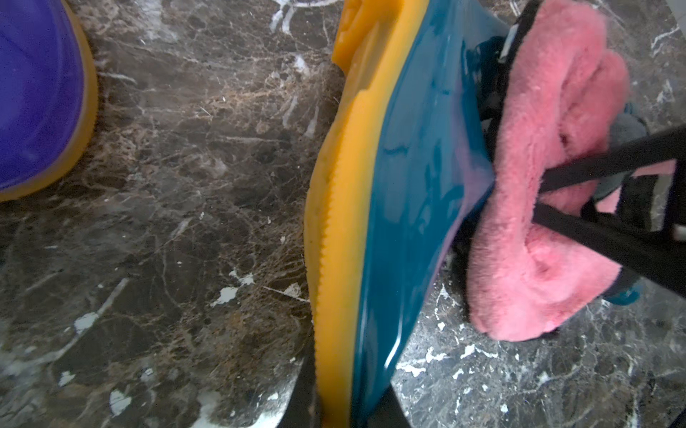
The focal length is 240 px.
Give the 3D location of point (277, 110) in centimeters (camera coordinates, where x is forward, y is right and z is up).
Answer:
(15.8, -4.1, 6.4)

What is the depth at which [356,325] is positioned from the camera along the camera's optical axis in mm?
63

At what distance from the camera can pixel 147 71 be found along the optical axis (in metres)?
0.14

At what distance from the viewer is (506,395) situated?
6.50 inches

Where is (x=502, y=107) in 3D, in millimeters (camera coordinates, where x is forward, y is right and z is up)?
(127, 86, 52)

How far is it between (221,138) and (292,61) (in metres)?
0.07

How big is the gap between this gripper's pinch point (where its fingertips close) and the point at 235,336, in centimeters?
6.8

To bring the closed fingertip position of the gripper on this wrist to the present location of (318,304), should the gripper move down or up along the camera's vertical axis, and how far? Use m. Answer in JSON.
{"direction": "up", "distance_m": 0.028}

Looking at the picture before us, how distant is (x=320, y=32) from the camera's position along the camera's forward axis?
0.18 metres

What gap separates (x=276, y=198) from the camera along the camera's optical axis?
0.15 m

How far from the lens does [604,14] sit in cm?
27.7

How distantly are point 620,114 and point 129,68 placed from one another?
267 millimetres

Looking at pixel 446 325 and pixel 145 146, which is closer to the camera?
pixel 145 146

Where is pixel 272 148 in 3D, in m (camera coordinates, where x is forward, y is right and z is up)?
(0.153, -0.043, 0.038)

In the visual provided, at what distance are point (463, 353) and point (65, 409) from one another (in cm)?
21.5

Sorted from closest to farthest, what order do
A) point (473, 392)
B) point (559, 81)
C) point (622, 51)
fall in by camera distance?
point (559, 81)
point (473, 392)
point (622, 51)

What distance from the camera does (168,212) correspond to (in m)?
0.13

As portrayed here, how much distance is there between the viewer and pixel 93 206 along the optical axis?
125 mm

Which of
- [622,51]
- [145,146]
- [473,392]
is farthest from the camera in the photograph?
[622,51]

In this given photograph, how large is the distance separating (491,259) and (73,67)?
0.23 metres

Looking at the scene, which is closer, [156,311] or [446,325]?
[156,311]

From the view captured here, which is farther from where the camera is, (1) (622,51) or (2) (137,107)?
(1) (622,51)

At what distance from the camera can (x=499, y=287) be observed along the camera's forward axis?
0.460ft

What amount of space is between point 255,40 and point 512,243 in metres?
0.20

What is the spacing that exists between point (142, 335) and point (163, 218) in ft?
0.18

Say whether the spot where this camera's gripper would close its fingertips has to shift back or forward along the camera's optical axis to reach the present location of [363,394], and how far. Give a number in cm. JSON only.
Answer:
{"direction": "back", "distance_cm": 3.4}

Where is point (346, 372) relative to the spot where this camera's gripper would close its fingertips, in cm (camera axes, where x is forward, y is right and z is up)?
(-3.4, 0.2, 1.2)
